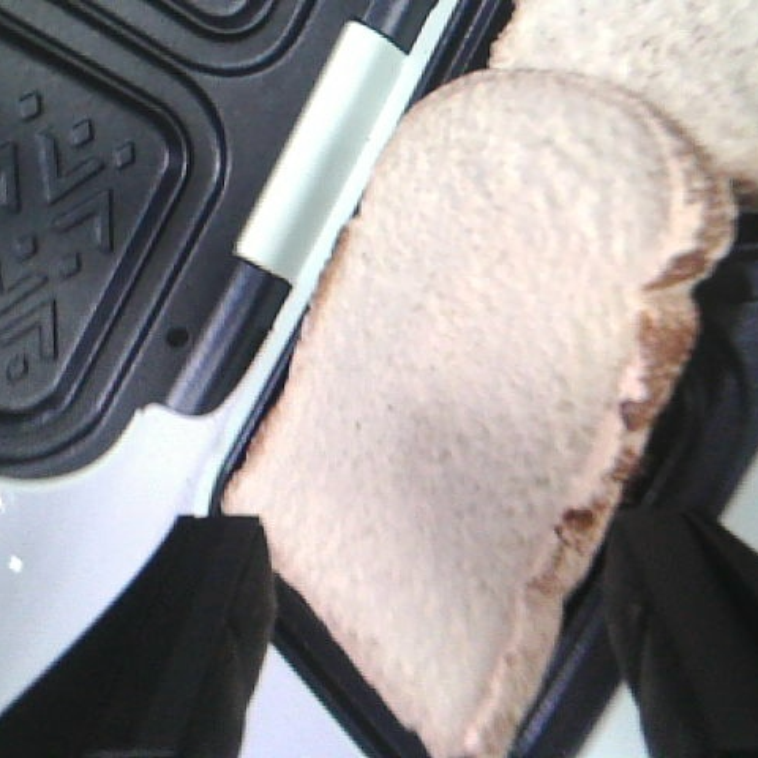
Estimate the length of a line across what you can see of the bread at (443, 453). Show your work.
Real size ≈ 14.0 cm
Edge pixels: (352, 658), (607, 87)
Apparent size = √((607 − 352)² + (658 − 87)²) = 625 px
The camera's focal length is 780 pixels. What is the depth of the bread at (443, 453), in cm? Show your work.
Distance from the camera = focal length × real size / apparent size = 780 × 14.0 / 625 = 17.5 cm
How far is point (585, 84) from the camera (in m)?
0.174
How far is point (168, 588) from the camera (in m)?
0.093
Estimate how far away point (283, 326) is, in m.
0.237
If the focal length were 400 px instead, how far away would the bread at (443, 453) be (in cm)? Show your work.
Distance from the camera = focal length × real size / apparent size = 400 × 14.0 / 625 = 9.0 cm
